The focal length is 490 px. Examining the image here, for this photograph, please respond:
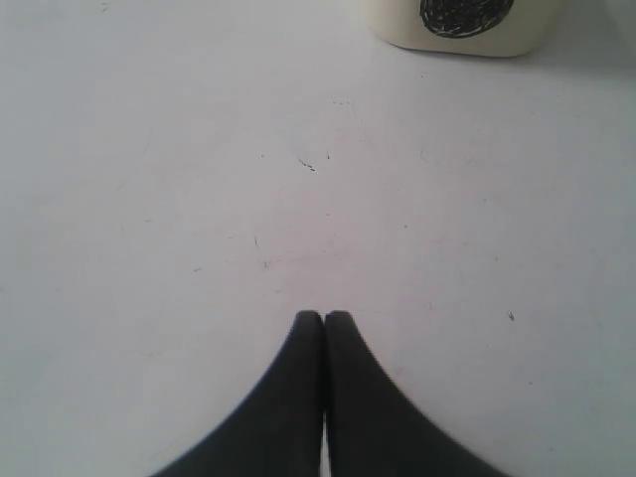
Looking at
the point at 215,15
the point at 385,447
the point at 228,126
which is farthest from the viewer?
the point at 215,15

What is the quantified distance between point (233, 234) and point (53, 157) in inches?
5.03

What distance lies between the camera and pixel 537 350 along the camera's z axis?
0.24 meters

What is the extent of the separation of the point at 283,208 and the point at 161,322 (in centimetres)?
9.4

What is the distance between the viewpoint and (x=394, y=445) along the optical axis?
0.215ft

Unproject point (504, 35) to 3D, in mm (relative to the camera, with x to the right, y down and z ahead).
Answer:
(146, -141, 384)

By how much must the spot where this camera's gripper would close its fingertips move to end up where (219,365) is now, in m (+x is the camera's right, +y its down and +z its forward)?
(-0.046, 0.035, 0.103)

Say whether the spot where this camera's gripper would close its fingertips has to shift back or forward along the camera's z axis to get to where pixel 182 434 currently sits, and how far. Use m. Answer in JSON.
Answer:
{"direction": "forward", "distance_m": 0.083}

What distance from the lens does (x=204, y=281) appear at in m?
0.25

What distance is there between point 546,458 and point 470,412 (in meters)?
0.03

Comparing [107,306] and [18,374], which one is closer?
[18,374]

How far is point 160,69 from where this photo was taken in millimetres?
373

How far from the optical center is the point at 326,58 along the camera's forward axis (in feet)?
1.30

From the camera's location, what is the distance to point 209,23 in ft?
1.38

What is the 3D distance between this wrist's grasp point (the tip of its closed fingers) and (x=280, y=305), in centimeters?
12.7

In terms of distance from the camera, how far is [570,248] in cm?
28.1

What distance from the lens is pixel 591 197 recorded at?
0.31m

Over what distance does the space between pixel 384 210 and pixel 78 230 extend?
0.17m

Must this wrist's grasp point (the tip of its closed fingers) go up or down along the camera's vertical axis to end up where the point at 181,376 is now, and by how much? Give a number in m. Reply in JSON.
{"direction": "down", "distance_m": 0.039}

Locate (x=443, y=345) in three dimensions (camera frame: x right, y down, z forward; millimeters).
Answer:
(61, 62, 235)

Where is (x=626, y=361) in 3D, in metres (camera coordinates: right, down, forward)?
(0.149, 0.070, 0.237)

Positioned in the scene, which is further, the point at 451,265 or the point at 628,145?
the point at 628,145

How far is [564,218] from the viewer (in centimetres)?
29.7

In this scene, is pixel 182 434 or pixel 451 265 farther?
pixel 451 265

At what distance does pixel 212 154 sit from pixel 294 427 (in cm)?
26.1

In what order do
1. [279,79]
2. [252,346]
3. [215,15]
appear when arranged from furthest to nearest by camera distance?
1. [215,15]
2. [279,79]
3. [252,346]

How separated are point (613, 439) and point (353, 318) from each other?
12.2 centimetres
